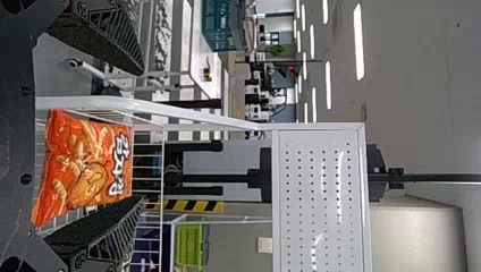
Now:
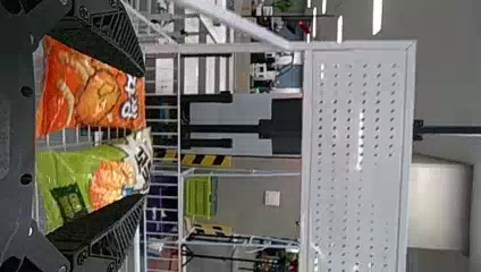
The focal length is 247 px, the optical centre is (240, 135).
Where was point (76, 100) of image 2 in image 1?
[68, 192]
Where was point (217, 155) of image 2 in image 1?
[209, 201]
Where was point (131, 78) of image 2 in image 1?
[118, 161]
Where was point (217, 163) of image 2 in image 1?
[209, 209]
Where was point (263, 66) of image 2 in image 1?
[257, 106]
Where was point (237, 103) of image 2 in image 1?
[228, 152]
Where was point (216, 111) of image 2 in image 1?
[208, 158]
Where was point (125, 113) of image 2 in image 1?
[112, 192]
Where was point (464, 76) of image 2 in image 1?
[442, 121]
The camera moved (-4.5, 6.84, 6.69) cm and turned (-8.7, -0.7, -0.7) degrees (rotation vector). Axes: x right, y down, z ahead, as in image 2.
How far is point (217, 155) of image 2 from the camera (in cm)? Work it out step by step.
In image 1: (209, 201)
Lens distortion: small
With the camera's turn undone = (209, 201) rotated by (8.7, 0.7, 0.7) degrees = (212, 162)
Disparity in y = 162 - 155 = 7 px, too small to triangulate
Depth: about 219.8 cm
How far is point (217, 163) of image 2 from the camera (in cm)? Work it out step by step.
In image 1: (209, 209)
Lens distortion: small
With the camera's turn undone = (209, 209) rotated by (8.7, 0.7, 0.7) degrees = (212, 169)
Disparity in y = 169 - 163 = 6 px, too small to triangulate
Depth: about 216.5 cm
